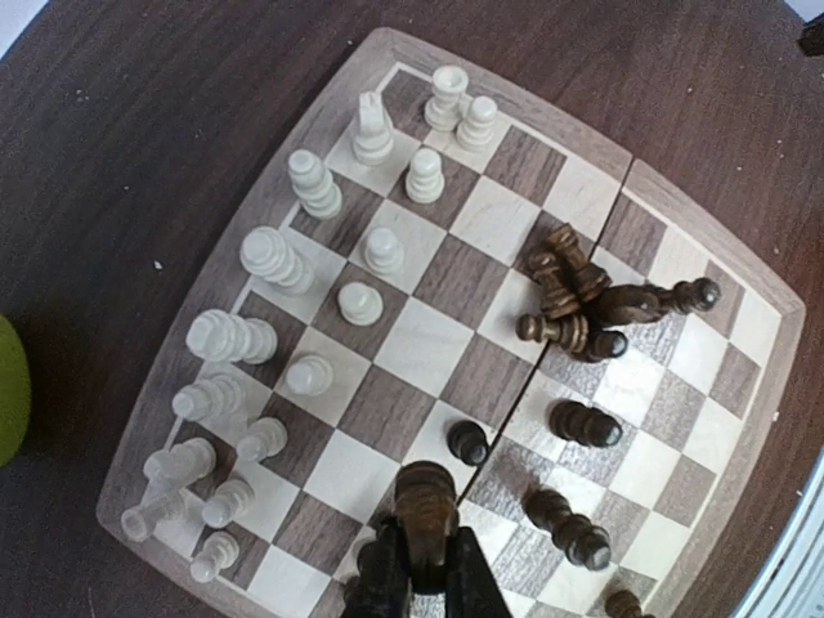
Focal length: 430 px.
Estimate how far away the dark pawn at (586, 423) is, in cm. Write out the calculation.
Physical span: about 1.3 cm
Edges: (580, 443), (592, 407)
Span in pixels = sqrt((592 - 580)^2 + (443 - 407)^2) = 38 px
Depth = focal length * physical span / span in pixels = 430 * 1.3 / 38 = 14.7 cm
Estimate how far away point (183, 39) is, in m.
0.20
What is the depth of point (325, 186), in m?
0.15
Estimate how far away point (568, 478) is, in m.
0.17
